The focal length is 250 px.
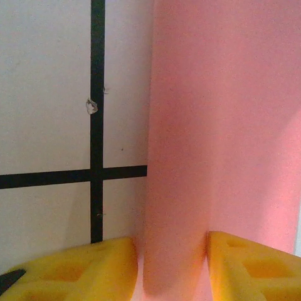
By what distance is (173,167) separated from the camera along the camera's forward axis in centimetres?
7.6

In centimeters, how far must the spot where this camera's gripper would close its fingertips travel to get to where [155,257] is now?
1.3

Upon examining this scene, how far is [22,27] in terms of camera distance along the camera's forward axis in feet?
0.18

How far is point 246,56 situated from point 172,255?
0.07m

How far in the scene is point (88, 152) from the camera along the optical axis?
6.8cm

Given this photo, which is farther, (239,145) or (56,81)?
(239,145)

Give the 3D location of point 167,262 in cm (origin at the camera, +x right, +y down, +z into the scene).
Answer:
(0.6, 3.8, 8.3)

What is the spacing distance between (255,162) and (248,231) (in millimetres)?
29

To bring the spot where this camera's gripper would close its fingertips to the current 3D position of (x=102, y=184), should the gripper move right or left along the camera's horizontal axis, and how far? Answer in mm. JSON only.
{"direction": "left", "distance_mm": 19}

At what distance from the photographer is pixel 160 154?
7.4 cm

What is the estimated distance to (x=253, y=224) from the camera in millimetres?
100

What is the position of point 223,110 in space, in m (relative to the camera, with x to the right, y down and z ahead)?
(0.024, -0.013, 0.081)

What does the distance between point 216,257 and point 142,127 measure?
0.05 metres

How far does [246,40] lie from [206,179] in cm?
4.8

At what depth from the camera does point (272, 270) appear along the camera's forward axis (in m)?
0.07

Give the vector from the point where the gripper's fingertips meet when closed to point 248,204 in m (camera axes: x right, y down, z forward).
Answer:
(0.033, -0.014, 0.002)

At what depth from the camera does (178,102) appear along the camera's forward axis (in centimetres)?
7.2

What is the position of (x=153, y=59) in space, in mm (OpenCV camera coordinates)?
(1, -25, 68)

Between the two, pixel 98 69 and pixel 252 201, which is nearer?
pixel 98 69

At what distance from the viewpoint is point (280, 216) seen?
0.11 meters

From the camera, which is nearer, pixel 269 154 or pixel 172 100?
pixel 172 100

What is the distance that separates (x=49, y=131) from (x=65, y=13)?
1.12 inches

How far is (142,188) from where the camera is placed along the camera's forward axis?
76mm

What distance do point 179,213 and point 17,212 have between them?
0.153 feet
